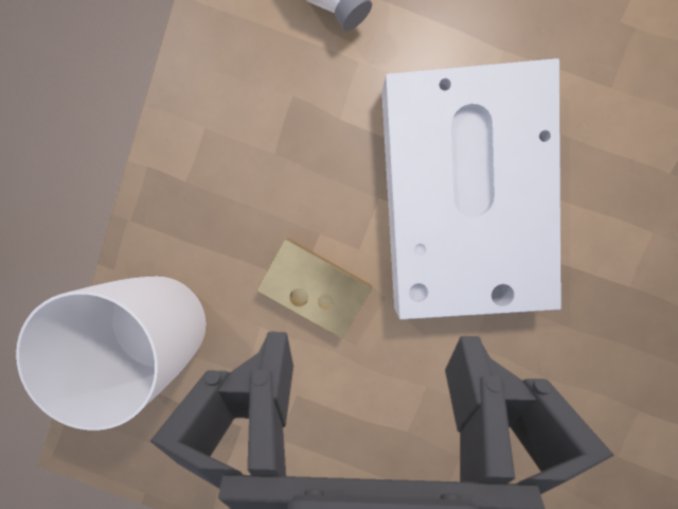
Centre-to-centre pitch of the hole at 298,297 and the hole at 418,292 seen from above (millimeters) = 110
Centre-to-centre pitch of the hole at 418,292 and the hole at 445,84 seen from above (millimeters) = 177
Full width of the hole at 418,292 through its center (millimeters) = 17
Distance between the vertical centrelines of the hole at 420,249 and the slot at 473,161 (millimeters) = 87
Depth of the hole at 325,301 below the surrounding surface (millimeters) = 7
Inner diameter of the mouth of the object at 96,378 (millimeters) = 104
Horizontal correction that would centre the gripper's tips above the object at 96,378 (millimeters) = 212
